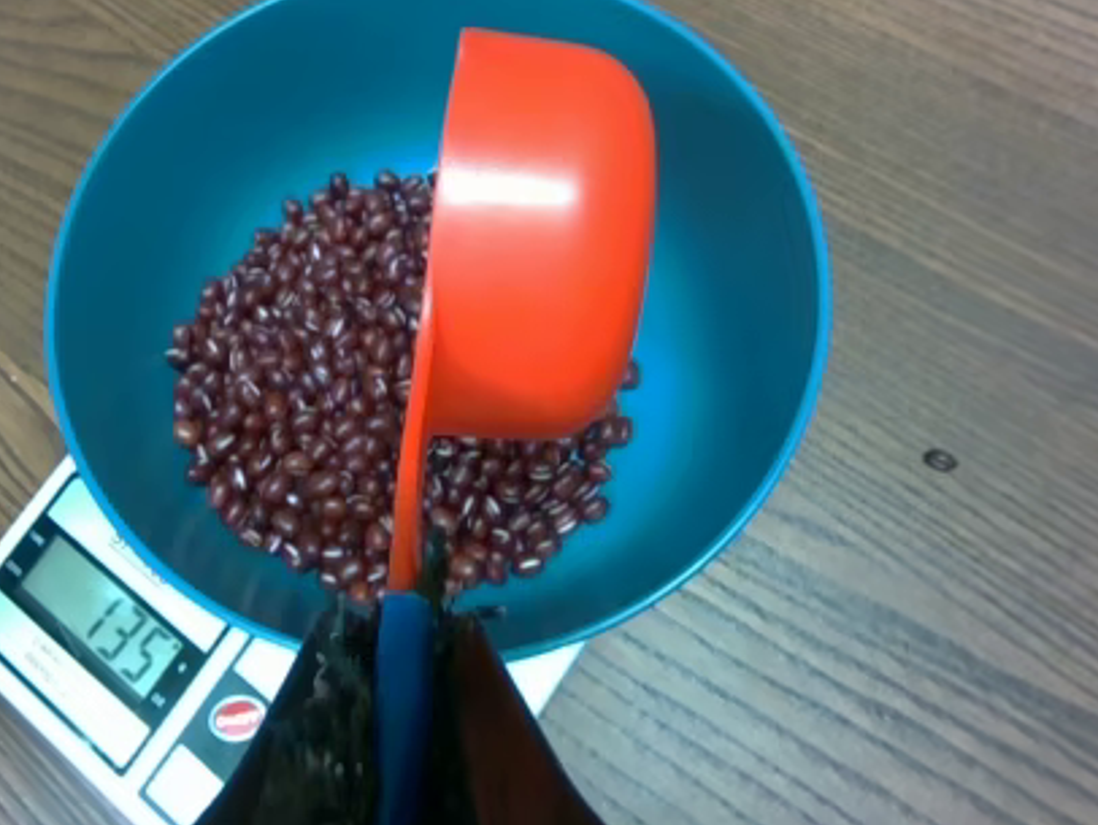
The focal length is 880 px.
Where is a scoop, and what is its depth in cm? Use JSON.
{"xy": [544, 193], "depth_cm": 12.4}
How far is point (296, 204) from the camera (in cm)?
26.0
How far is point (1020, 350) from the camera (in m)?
0.28
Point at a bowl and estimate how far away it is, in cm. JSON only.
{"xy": [298, 98], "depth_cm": 24.4}
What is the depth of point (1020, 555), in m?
0.26
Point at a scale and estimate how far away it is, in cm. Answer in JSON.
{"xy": [141, 682], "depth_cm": 24.5}
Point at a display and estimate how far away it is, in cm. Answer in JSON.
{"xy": [104, 620], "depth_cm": 25.1}
